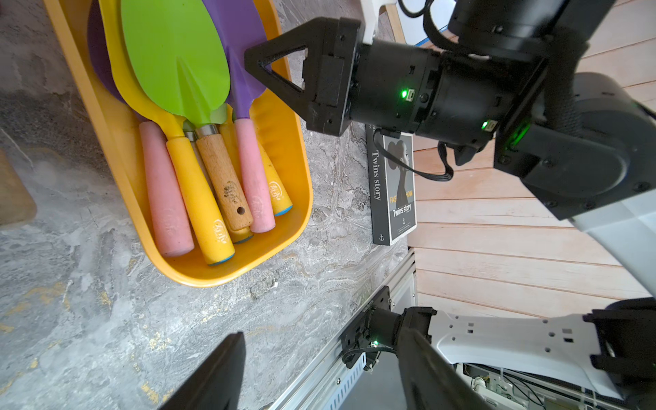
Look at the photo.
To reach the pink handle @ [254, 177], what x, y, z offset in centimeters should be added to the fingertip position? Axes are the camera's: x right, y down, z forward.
[-6.5, -8.0, 12.5]
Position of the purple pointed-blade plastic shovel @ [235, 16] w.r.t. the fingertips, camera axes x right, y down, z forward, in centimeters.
[-6.9, -19.6, 8.9]
